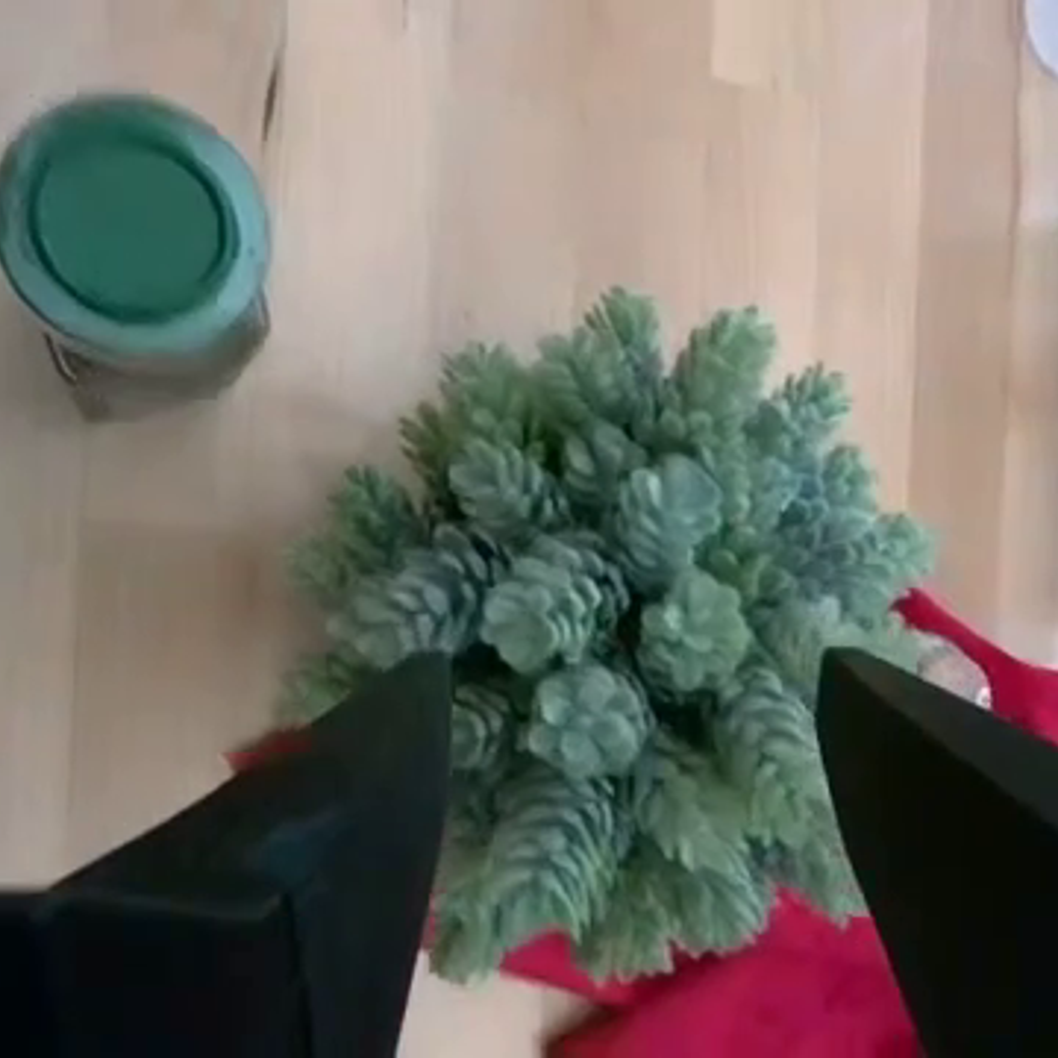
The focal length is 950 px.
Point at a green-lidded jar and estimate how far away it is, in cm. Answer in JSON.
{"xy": [130, 233], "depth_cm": 16.0}
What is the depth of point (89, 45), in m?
0.25
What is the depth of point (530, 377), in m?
0.20
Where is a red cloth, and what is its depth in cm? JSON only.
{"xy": [797, 997], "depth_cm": 31.7}
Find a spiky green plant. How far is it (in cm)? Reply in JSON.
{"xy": [642, 545], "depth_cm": 17.0}
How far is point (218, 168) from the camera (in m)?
0.16
